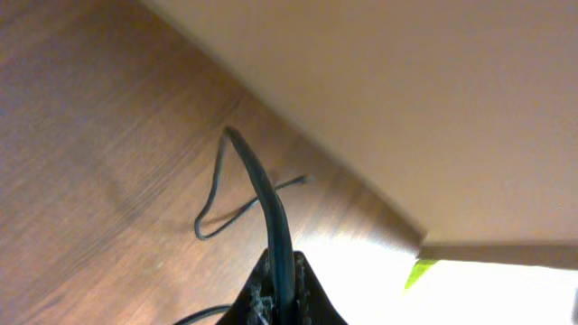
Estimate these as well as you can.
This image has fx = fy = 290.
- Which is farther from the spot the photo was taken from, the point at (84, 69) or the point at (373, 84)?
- the point at (84, 69)
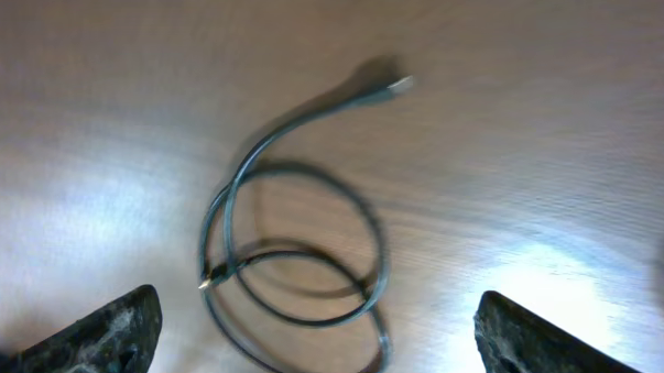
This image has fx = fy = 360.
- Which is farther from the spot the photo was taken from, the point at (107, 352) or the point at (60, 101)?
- the point at (60, 101)
